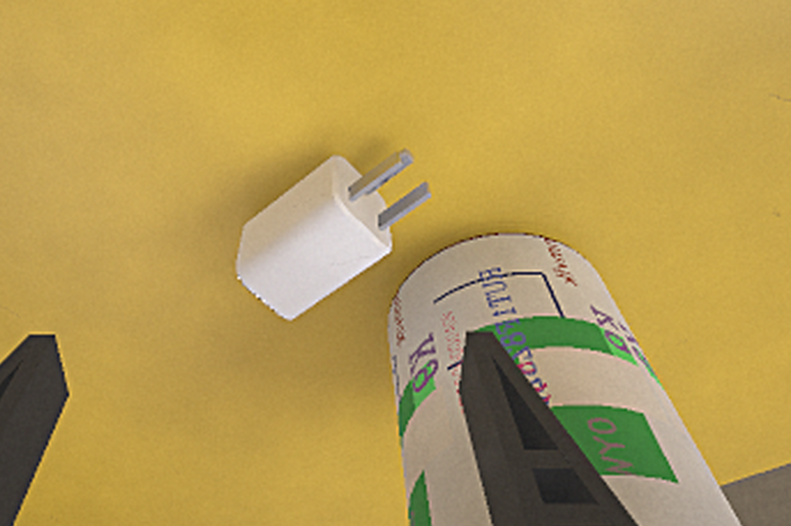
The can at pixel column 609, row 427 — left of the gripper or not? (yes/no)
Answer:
No
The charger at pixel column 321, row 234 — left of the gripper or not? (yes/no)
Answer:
No
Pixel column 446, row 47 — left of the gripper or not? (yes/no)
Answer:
No
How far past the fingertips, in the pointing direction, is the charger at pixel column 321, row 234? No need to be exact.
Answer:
5 cm
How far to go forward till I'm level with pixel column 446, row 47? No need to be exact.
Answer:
8 cm
